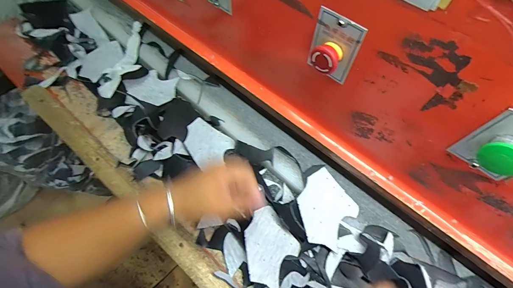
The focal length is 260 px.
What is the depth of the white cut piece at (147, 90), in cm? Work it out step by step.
Endpoints: (122, 81), (175, 97)
Actual size: about 12.6 cm
Apparent size = sqrt((175 - 122)^2 + (97 - 81)^2) = 55 px
Depth = focal length * actual size / apparent size = 260 * 12.6 / 55 = 59.6 cm
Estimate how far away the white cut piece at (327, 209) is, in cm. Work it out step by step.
Endpoints: (341, 186), (308, 241)
Actual size: about 11.4 cm
Apparent size = sqrt((341 - 308)^2 + (241 - 186)^2) = 64 px
Depth = focal length * actual size / apparent size = 260 * 11.4 / 64 = 46.3 cm
